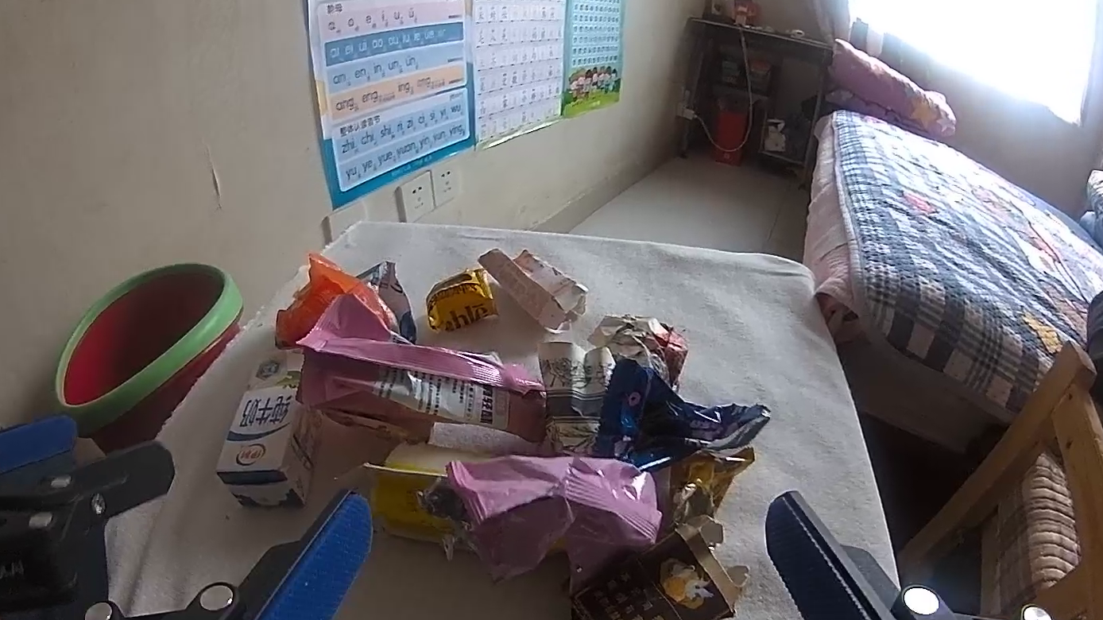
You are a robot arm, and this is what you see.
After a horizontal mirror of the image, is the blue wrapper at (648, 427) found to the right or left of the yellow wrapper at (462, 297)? left
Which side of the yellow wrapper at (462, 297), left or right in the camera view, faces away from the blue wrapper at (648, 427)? left
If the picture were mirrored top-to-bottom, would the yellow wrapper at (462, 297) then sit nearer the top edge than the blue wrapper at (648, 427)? no
